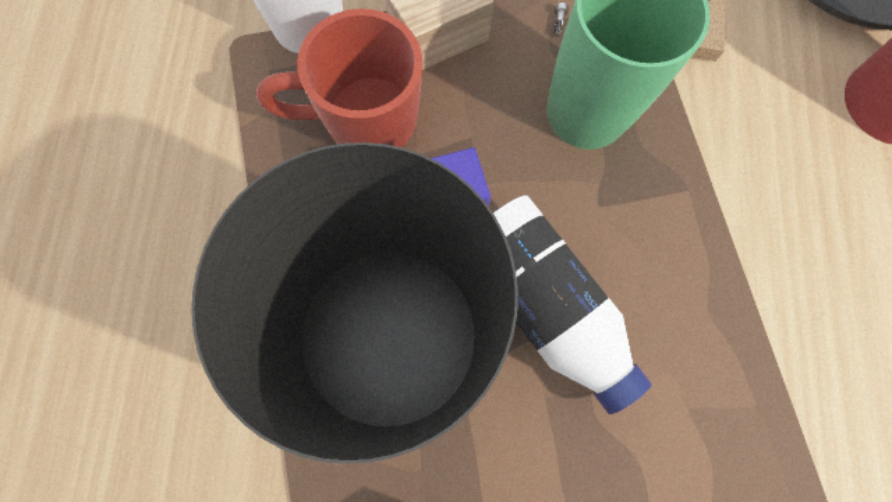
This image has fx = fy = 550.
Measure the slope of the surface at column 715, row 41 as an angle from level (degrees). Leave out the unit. 1
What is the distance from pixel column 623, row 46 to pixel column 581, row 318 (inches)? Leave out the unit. 7.2
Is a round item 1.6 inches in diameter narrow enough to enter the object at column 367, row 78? yes
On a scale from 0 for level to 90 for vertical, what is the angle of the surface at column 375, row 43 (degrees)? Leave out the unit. 86
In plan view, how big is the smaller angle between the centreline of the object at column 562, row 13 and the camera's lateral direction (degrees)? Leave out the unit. 78
